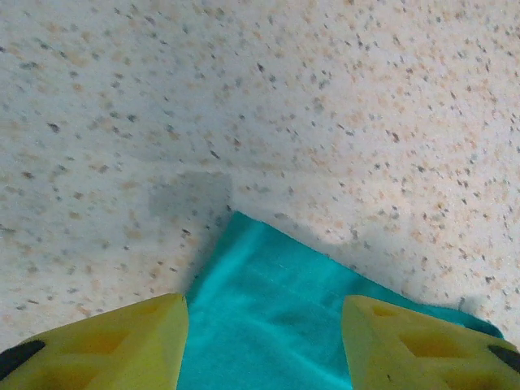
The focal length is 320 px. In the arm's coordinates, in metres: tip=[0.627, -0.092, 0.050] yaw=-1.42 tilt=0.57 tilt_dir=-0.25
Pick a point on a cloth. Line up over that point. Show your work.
Cloth: at (266, 298)
Where the gripper would land: (247, 288)
Gap right in the image ≈ 0.007 m
Gap up in the image ≈ -0.004 m
Image right, in the arm's axes = (cos(yaw), sin(yaw)) = (cos(-1.42), sin(-1.42)) = (0.150, -0.989)
Image up, in the arm's axes = (-sin(yaw), cos(yaw)) = (0.989, 0.150)
Move = gap right * image right + gap up * image up = 0.007 * (0.150, -0.989) + (-0.004) * (0.989, 0.150) = (-0.003, -0.008) m
Target = tip + move = (0.627, -0.092) + (-0.003, -0.008) = (0.624, -0.100) m
Distance to move = sqrt((-0.003)^2 + (-0.008)^2) = 0.009 m
Already lined up (within 0.02 m)? 0.009 < 0.02, so yes
